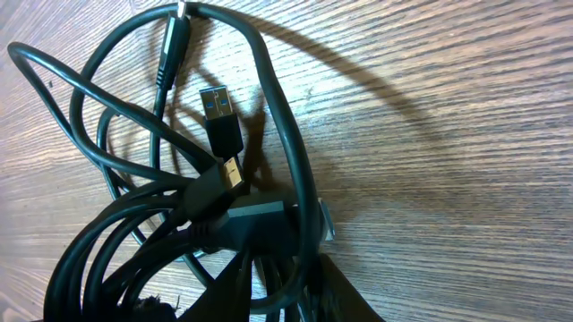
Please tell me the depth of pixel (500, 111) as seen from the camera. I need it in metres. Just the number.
0.091

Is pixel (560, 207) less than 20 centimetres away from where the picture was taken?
yes

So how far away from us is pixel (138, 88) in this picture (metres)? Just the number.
0.181

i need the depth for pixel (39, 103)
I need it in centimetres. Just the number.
25.6

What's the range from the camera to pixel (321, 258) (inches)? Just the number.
3.4

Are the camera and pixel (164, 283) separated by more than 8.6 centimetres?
yes

